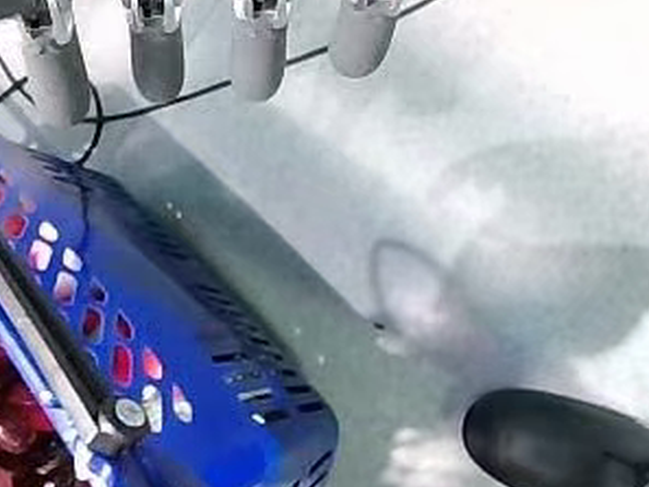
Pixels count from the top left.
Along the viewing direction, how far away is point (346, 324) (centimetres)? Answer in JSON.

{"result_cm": 64.0}

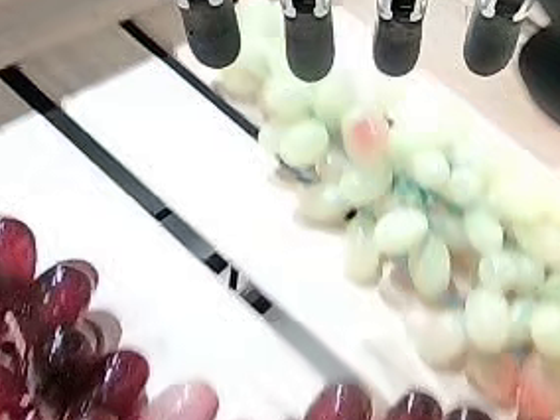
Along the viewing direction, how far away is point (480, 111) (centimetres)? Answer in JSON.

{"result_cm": 40.4}

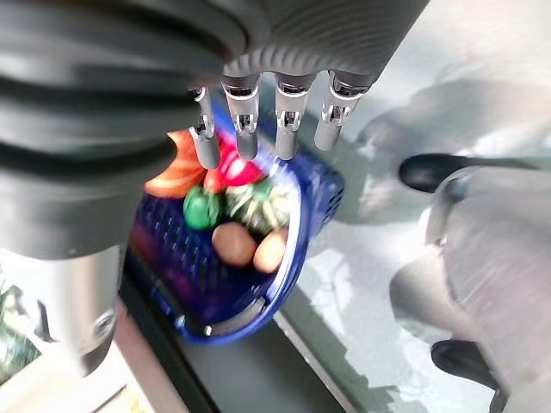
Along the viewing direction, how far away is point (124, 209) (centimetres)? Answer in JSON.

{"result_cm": 6.5}

